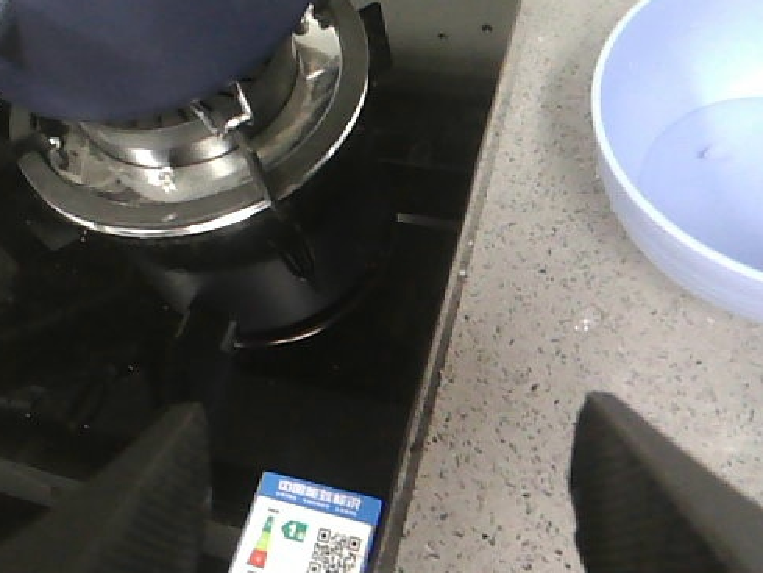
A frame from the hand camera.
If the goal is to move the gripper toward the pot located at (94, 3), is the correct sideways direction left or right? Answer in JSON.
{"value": "left"}
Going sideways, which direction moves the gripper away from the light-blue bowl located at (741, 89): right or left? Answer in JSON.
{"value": "left"}
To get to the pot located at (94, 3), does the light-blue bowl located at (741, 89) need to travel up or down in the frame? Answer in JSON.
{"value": "up"}
